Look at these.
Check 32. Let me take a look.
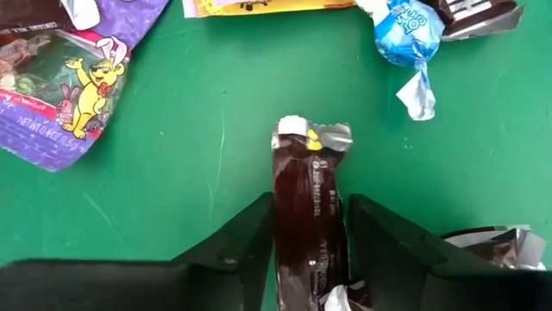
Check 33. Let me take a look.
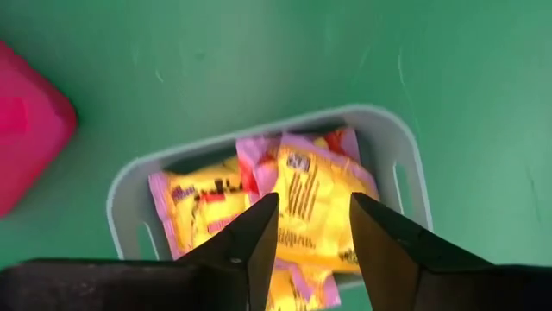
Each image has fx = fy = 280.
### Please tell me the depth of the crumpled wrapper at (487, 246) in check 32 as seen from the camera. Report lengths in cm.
It's roughly 8.7 cm from the lens.

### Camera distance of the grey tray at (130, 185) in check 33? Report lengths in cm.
Depth: 20.1 cm.

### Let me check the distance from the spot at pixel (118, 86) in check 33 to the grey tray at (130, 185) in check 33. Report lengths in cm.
Somewhere around 7.0 cm.

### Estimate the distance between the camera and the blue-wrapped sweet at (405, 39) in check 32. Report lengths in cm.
Roughly 9.1 cm from the viewpoint.

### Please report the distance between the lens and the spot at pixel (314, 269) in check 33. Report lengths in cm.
Roughly 15.5 cm.

